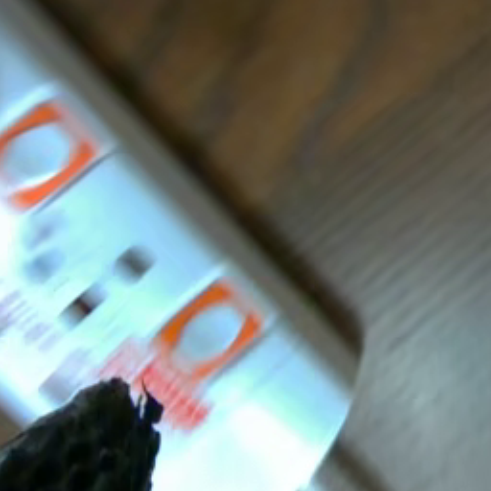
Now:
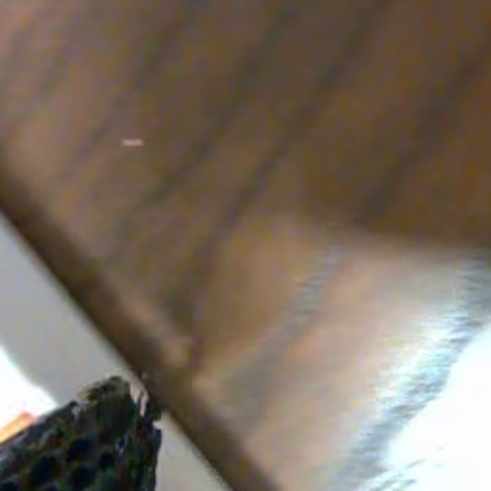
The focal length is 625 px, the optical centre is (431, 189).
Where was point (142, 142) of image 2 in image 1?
out of view
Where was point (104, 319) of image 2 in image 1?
[94, 57]
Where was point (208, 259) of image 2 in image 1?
[173, 0]
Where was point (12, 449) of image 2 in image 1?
on the gripper
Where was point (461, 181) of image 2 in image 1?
out of view
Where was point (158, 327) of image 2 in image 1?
[137, 59]
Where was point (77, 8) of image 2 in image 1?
out of view
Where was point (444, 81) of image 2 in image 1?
out of view
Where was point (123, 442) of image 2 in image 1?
on the gripper
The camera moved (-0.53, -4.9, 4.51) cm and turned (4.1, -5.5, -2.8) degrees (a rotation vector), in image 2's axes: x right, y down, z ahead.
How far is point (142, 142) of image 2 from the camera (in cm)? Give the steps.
In image 1: out of view, so can't triangulate
Estimated depth ≈ 10.6 cm
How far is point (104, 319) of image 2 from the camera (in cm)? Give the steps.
In image 1: (94, 57)
Lens distortion: small
Corrected for the turn = (94, 57) rotated by (-4.1, 5.5, 2.8) degrees = (177, 94)
Shift in y = 94 − 319 = -225 px
Pixels from centre = 94 − 189 = -95 px
Depth = (focal length × move down − pixels from centre × move ahead) ÷ shift = (625 × (-4.9) − (-95) × 4.51) ÷ (-225) = (-3062.5 − (-428.45)) ÷ (-225) = -2634.05 ÷ (-225) = 11.7 cm
